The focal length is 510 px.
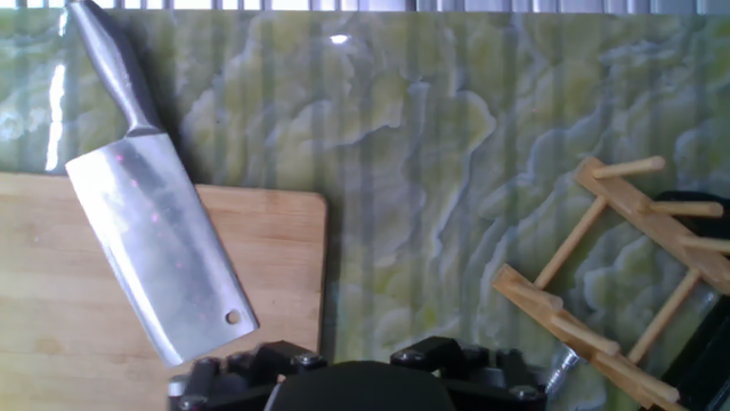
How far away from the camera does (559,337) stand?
1.357 ft

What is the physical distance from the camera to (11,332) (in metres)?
0.401

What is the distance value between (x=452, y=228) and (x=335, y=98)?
143mm

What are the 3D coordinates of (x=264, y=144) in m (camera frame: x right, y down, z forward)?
(-0.086, -0.046, 0.422)

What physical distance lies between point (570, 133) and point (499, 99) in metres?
0.065

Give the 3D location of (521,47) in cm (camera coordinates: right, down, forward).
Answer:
(12.6, -12.6, 42.5)

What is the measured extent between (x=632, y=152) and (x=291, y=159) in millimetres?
280

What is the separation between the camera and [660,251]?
0.426 m

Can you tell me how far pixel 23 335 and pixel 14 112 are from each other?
17.7 cm

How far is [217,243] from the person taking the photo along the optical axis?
405mm

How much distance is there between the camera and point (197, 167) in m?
0.421

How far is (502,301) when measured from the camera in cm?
42.5

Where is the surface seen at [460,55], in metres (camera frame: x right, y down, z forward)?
(0.075, -0.119, 0.424)

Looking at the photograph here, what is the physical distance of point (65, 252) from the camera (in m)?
0.402

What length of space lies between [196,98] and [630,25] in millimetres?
360

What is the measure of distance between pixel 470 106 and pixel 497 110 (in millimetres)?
23

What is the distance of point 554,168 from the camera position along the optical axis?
1.395 ft

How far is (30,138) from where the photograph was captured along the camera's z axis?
41.8 centimetres
